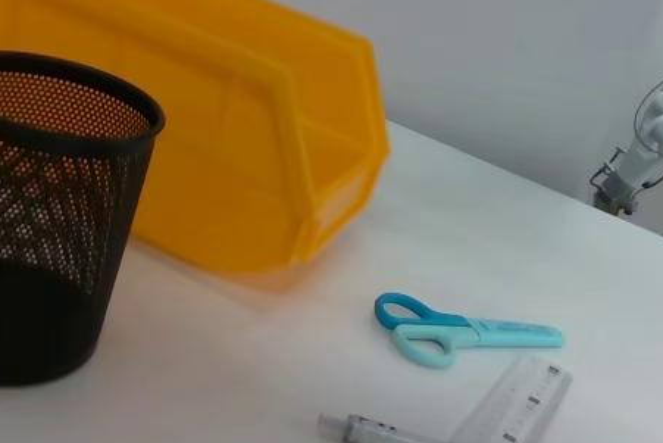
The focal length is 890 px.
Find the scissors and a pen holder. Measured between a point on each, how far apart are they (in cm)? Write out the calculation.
Scissors: at (459, 331), depth: about 46.6 cm
Pen holder: at (25, 211), depth: about 31.0 cm
Difference in the image plane: about 19.2 cm
Depth difference = 46.6 - 31.0 = 15.6 cm
Straight-line distance = sqrt(difference in the image plane^2 + depth difference^2) = sqrt(19.2^2 + 15.6^2) = 24.7 cm
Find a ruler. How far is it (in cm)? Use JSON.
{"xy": [518, 406], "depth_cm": 41.9}
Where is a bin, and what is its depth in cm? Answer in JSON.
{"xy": [210, 122], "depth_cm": 42.6}
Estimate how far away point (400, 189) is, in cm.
66.3
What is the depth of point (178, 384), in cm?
36.3
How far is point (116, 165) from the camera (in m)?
0.318
